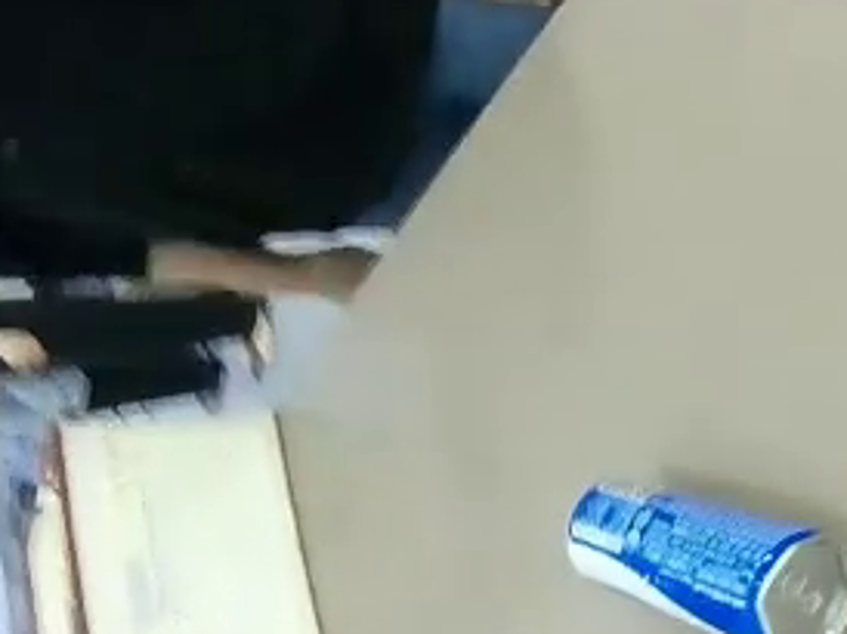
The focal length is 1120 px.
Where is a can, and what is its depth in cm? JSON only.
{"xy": [712, 567], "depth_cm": 41.0}
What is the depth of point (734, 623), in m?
0.404
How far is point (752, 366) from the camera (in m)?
0.449
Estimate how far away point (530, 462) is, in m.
0.607
